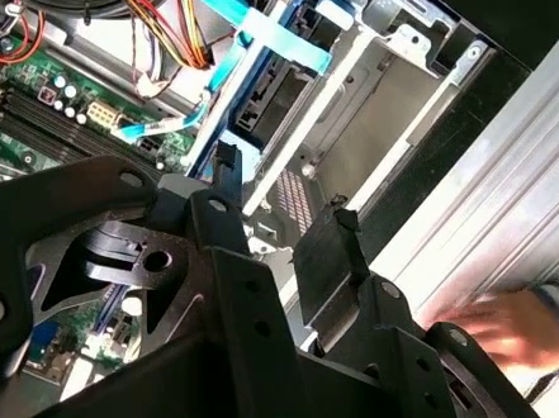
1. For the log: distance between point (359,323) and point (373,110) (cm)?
27.0
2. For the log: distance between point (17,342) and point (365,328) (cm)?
7.4
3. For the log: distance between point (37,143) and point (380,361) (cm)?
35.9
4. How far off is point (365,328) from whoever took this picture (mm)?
112
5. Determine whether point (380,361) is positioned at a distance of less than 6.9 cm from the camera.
No
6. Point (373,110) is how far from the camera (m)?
0.364
